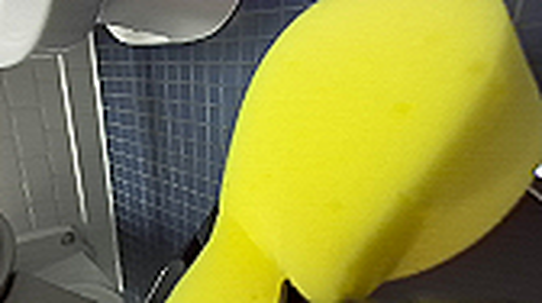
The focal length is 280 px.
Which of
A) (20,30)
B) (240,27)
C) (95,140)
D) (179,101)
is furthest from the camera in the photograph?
(95,140)

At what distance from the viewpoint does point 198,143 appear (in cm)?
76.3

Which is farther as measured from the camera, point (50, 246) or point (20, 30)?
point (50, 246)

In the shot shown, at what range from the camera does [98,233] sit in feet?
3.592

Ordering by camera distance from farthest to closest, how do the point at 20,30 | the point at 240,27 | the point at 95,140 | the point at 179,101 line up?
the point at 95,140 > the point at 179,101 > the point at 240,27 > the point at 20,30

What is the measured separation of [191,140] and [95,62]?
50.6 centimetres

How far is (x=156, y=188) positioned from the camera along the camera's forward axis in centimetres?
91.3

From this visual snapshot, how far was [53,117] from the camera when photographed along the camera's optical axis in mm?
909

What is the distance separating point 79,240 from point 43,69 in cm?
59.7

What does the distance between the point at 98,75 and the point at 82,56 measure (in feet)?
0.244

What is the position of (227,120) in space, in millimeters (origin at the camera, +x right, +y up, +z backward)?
(-88, 82, -694)

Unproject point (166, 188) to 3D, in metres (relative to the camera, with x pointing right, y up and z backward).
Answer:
(-0.305, -0.109, -0.884)

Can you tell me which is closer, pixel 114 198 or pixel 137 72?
pixel 137 72

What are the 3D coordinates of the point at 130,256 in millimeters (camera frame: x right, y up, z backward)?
(-526, -406, -1114)

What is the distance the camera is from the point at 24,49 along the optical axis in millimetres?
390

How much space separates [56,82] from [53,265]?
61.8 centimetres

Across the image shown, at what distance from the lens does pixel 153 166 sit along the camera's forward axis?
89.7 centimetres

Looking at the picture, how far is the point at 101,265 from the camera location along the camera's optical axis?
1.132 m

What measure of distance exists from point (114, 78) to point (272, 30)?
60.8 cm

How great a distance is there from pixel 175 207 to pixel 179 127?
260mm

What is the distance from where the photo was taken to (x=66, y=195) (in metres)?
0.982

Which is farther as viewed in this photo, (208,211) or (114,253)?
(114,253)

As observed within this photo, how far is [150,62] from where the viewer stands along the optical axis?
805 millimetres
